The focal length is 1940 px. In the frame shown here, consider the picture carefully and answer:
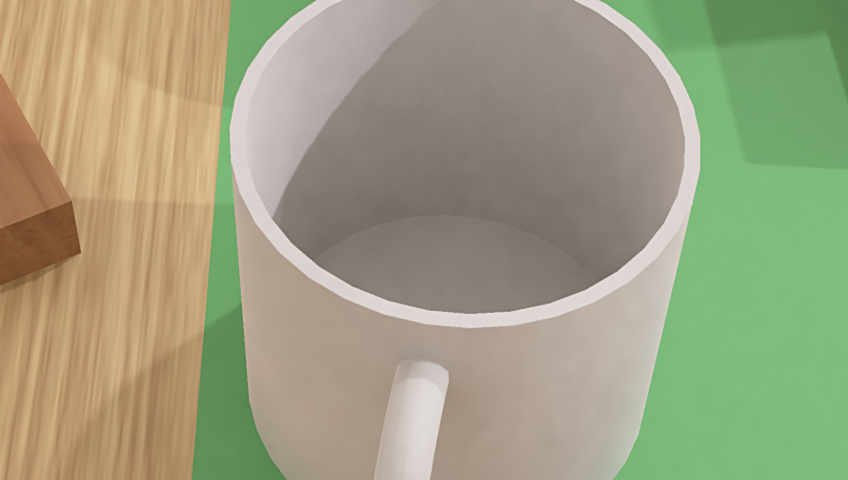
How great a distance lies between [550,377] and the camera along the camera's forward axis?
1.210 feet

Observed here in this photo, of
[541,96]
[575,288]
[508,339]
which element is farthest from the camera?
[575,288]

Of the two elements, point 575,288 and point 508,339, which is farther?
point 575,288

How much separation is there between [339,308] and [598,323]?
0.159 ft

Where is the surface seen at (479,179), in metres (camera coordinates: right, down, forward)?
(0.013, -0.014, 0.456)

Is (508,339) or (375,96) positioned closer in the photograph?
(508,339)

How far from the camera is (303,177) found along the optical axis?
43.1cm

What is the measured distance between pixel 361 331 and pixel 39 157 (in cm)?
12.9

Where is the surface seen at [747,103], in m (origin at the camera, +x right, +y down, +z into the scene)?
(0.083, -0.035, 0.498)

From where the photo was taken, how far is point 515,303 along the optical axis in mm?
453

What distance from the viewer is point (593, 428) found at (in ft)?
1.300

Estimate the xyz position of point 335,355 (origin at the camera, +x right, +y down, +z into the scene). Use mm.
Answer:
(-17, 22, 370)

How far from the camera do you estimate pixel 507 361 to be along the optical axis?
360 mm

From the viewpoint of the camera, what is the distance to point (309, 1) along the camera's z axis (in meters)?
0.514

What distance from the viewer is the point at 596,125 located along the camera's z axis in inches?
16.59

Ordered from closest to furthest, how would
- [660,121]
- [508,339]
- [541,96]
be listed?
[508,339] < [660,121] < [541,96]

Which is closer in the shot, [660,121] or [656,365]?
[660,121]

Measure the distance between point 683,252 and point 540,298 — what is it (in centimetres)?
4.0

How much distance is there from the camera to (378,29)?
1.346 feet

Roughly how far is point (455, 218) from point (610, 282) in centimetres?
11.5

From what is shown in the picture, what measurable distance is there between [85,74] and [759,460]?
0.642 ft

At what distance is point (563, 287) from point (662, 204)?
5.9 centimetres

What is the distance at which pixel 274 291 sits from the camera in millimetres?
372
